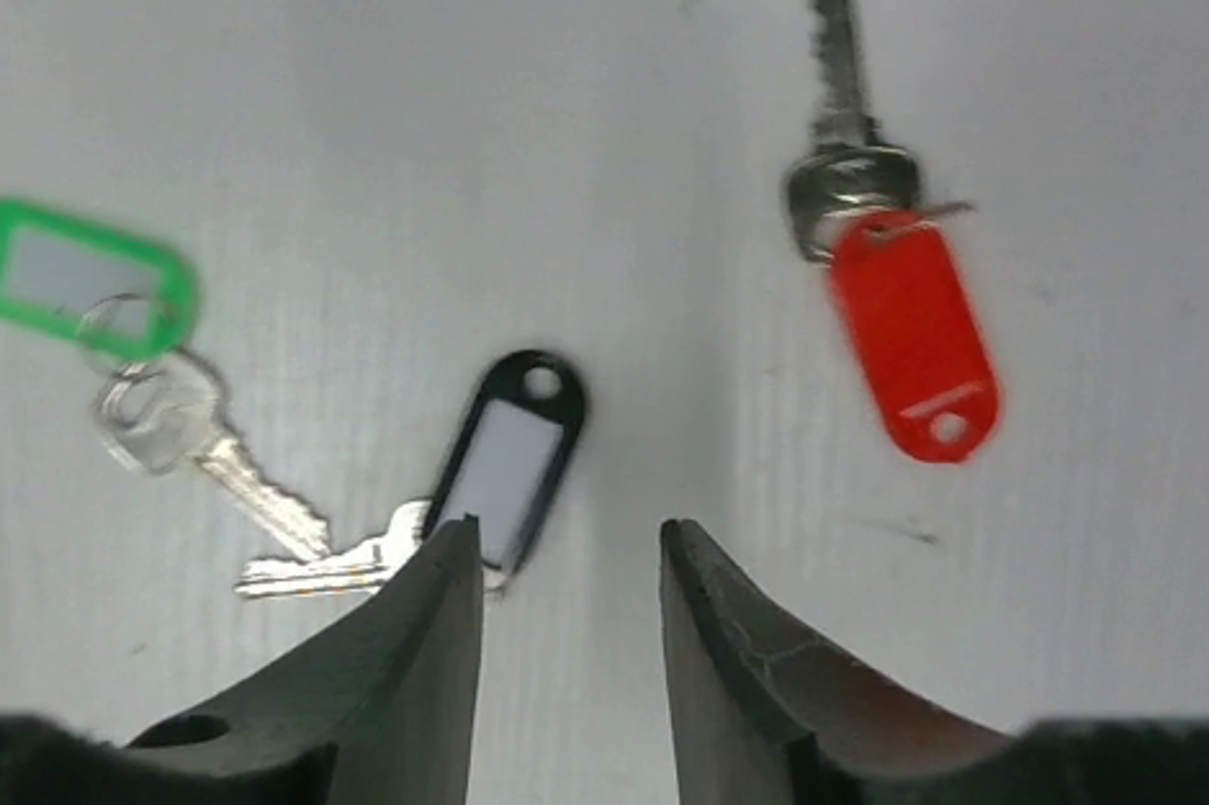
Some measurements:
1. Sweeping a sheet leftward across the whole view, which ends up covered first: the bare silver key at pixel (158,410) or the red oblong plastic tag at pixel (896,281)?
the red oblong plastic tag
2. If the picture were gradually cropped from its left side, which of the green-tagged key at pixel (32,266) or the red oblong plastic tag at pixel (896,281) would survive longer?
the red oblong plastic tag
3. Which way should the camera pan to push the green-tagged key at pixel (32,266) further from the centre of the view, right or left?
right
